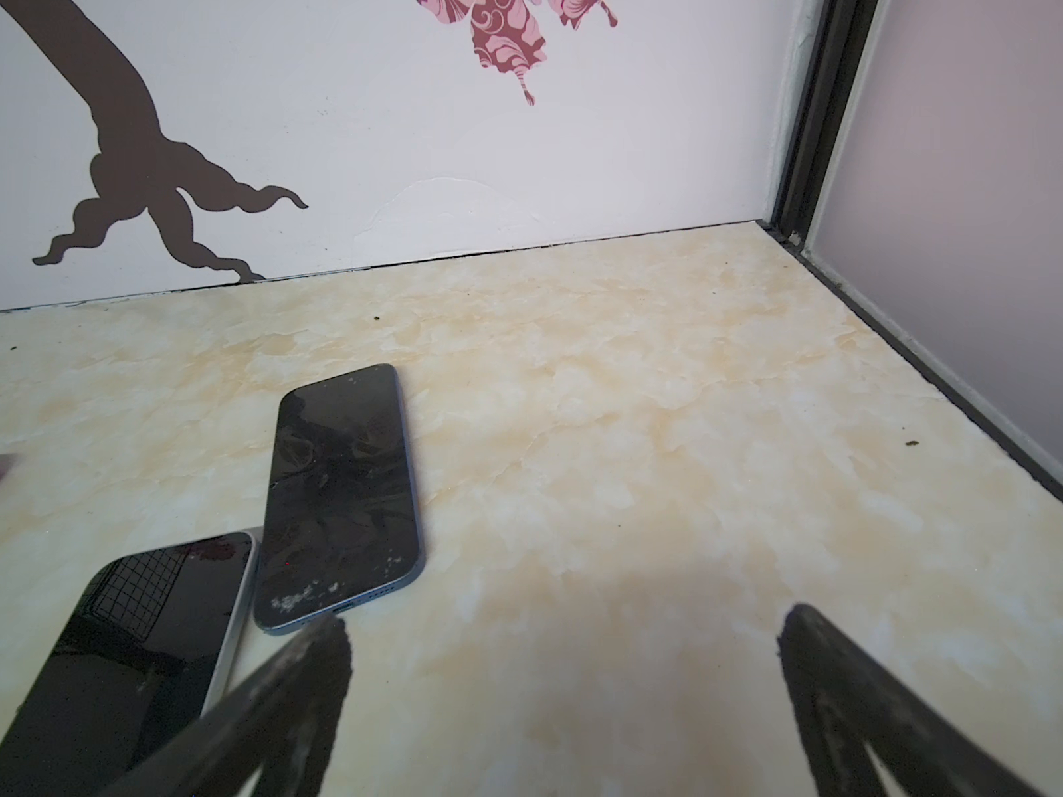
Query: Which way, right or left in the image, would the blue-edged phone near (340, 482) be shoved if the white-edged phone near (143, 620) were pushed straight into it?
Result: right
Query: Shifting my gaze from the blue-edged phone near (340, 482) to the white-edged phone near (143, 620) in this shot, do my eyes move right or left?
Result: left
